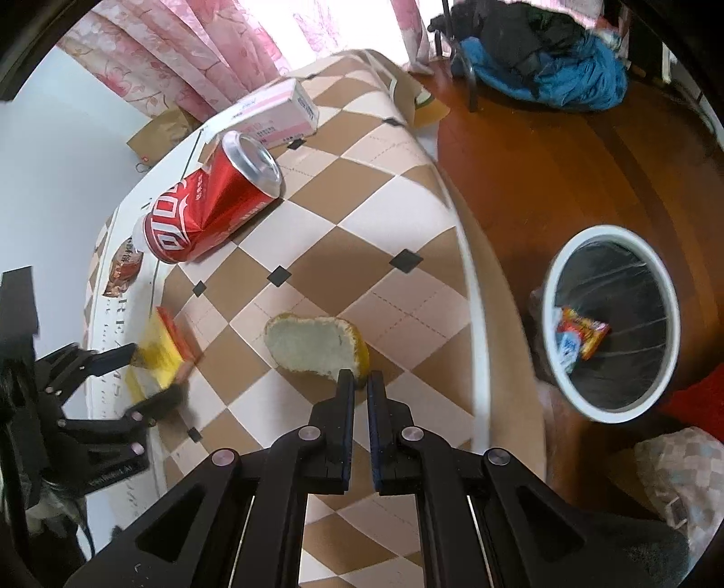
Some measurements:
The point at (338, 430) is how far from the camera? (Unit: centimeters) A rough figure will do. 8
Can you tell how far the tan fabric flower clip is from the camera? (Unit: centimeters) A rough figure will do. not in frame
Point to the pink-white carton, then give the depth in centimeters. (276, 113), 17 cm
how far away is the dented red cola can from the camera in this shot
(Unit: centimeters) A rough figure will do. 15
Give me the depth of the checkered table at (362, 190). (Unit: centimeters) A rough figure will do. 17
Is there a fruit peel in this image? yes
